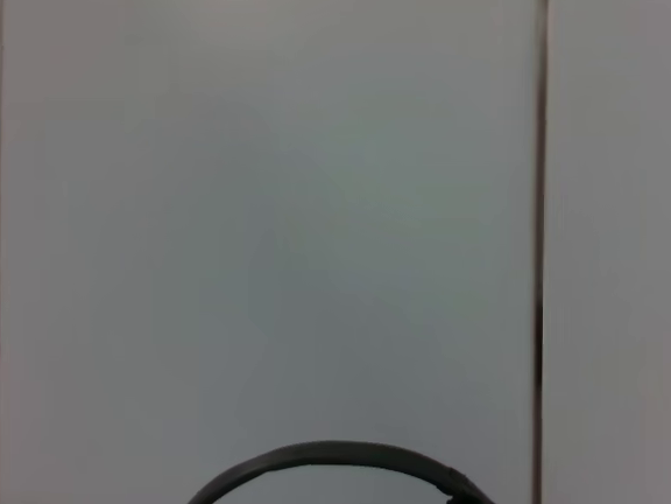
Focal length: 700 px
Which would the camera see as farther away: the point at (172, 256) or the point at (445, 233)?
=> The point at (172, 256)
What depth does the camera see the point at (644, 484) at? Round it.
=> 35 cm
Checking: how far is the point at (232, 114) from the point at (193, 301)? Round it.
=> 12 cm
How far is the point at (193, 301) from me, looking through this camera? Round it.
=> 46 cm
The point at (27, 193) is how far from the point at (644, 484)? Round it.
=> 44 cm
